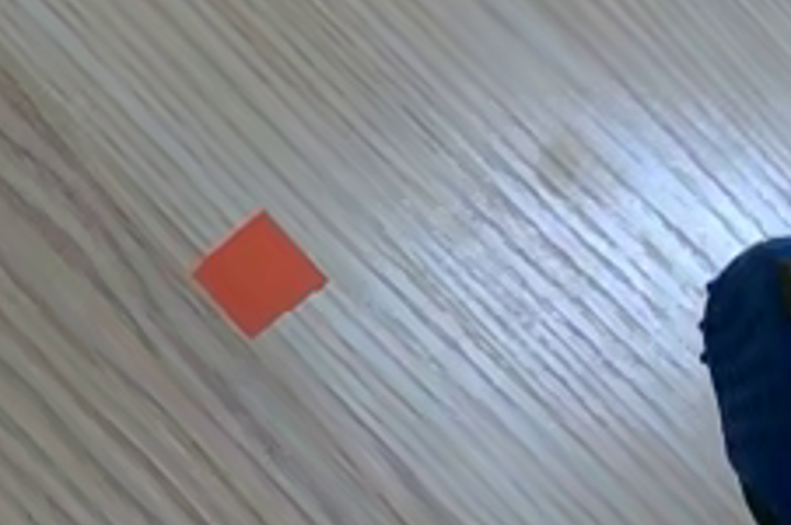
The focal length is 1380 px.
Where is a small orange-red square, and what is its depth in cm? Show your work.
Location: (257, 274)
Opposite edges: (222, 310), (292, 246)
Apparent size = √((292 − 222)² + (310 − 246)²) = 95 px
Actual size ≈ 1.9 cm
Depth = focal length × actual size / apparent size = 1380 × 1.9 / 95 = 27.6 cm
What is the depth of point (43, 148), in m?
0.272
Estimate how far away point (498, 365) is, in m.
0.282
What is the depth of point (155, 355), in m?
0.268
